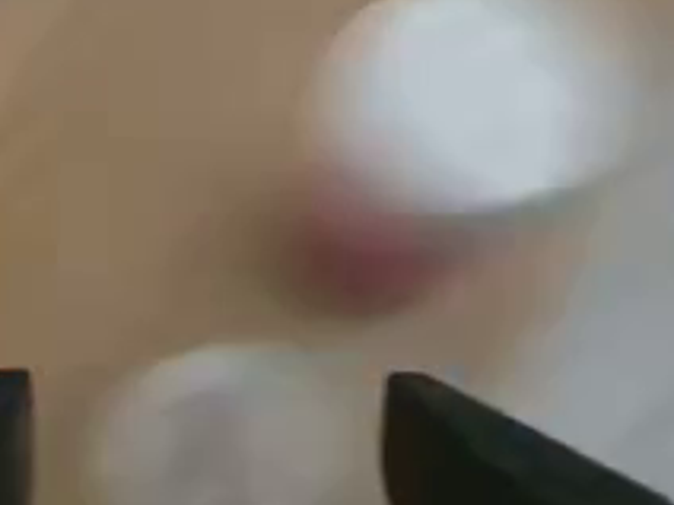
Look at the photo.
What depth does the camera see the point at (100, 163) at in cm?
I'd say 22.5 cm.
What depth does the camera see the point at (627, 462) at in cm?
I'd say 28.1 cm.
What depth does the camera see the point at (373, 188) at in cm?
I'd say 15.2 cm.
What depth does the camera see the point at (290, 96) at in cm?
I'd say 24.0 cm.
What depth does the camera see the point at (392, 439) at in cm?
I'd say 10.6 cm.
